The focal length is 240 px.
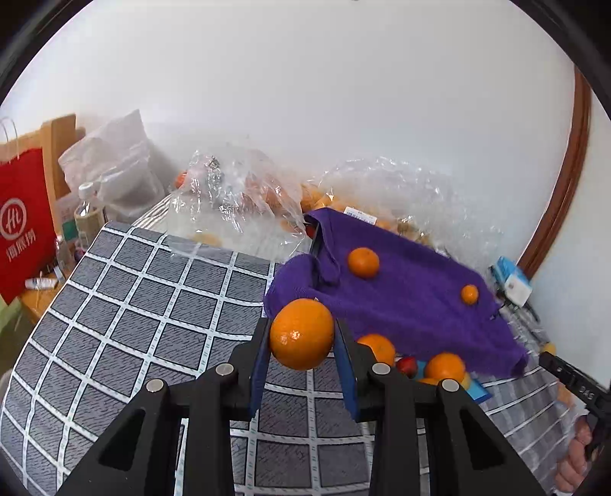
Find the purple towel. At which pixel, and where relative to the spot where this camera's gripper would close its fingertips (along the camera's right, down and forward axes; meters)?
(401,289), offset (0.132, -0.002, 0.161)

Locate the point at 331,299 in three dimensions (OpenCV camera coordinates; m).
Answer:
(0.024, 0.028, 0.191)

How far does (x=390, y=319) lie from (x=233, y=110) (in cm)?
45.9

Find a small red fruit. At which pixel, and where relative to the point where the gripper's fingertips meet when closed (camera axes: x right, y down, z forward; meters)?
[406, 364], offset (0.093, 0.053, 0.050)

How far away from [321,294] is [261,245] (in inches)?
4.51

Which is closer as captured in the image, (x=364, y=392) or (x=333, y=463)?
(x=364, y=392)

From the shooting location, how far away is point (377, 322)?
0.193 metres

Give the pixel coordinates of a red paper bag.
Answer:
(23, 225)

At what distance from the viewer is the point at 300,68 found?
0.334m

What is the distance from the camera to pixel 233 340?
17.6 centimetres

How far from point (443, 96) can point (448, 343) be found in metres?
0.477

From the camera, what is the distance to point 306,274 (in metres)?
0.204

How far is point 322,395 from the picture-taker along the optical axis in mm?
159

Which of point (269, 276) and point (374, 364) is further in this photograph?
point (269, 276)

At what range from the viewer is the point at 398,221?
1.388ft

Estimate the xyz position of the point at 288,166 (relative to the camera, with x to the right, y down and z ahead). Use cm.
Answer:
(-2.6, -19.8, 44.7)

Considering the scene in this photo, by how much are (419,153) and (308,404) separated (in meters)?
0.488

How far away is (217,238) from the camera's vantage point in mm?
261

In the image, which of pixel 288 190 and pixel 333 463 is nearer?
pixel 333 463

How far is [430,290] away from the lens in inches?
12.34
